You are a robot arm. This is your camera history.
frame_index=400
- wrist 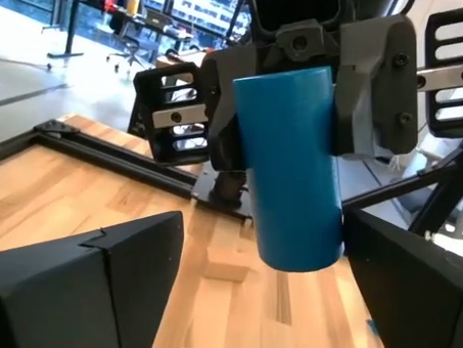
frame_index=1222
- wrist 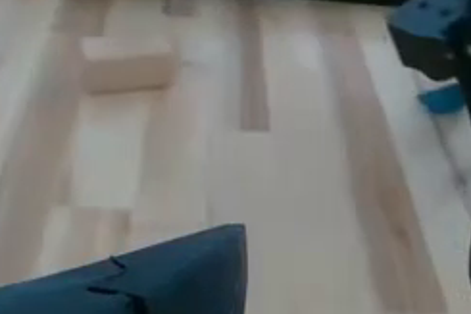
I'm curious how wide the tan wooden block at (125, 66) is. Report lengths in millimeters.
Somewhere near 40 mm.
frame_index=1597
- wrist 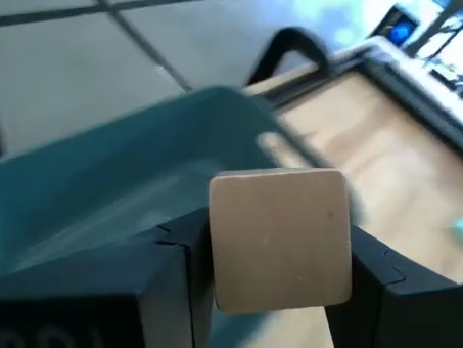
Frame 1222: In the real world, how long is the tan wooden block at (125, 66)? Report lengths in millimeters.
I'd put the tan wooden block at (125, 66) at 65 mm.
